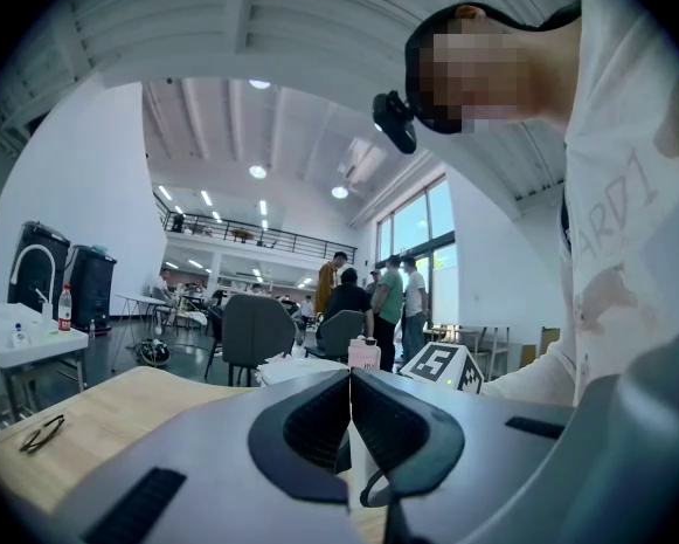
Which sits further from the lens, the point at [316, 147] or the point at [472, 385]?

The point at [316, 147].

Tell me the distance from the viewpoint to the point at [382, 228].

Approximately 6.27 metres.

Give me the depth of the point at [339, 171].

Approximately 4.96 metres.

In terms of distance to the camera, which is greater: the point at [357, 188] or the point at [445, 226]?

The point at [357, 188].

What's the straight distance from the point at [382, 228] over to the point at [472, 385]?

Approximately 6.51 metres.

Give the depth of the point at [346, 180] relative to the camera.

Approximately 5.42 metres.

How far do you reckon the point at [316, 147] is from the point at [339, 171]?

Approximately 0.97 metres.

